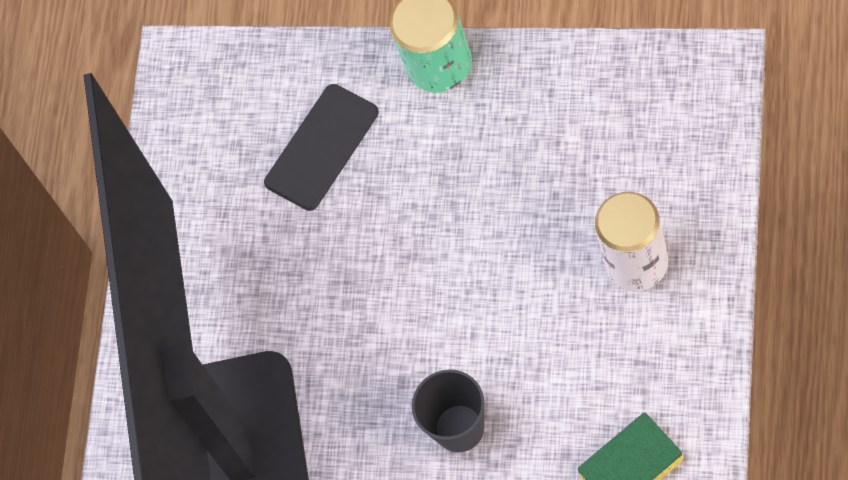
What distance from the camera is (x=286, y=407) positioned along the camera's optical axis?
9.384 feet

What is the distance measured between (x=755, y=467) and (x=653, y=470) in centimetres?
80.5

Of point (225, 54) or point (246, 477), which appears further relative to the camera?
point (225, 54)

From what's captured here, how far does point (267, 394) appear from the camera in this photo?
286.9cm

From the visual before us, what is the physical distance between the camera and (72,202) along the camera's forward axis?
383.6 cm

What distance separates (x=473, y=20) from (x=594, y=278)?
3.410 ft

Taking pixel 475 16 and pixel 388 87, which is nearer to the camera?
pixel 388 87

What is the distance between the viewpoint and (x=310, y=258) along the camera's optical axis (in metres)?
2.931

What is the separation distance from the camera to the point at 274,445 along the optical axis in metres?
2.846

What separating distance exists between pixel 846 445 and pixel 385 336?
887mm

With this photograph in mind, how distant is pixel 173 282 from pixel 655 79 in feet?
1.904

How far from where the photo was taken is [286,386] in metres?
2.869

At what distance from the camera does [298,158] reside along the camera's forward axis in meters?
2.968

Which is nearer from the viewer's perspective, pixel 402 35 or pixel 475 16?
pixel 402 35

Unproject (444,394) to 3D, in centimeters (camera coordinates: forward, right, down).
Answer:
(281.0, 2.1, 16.0)

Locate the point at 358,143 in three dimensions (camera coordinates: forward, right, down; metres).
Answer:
(2.968, -0.072, -0.105)

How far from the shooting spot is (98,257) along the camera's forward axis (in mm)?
3798
